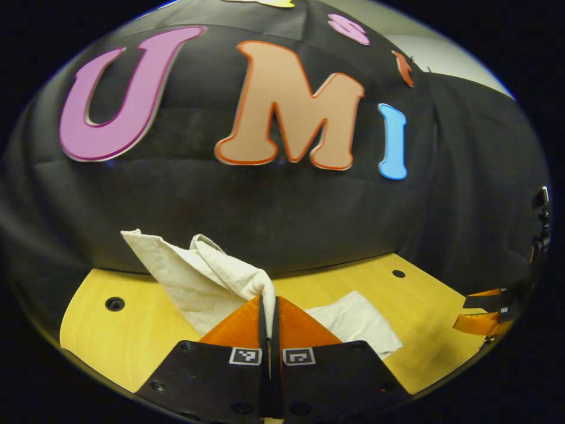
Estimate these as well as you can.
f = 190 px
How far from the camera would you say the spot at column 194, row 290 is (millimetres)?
161 mm.
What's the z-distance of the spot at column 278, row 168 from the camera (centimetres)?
33.3 cm.
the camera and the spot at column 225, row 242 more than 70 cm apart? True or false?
False.
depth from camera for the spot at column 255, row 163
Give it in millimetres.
314 mm.
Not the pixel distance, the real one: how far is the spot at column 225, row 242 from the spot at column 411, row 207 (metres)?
0.586 m.
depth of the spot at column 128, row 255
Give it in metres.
0.302 m.
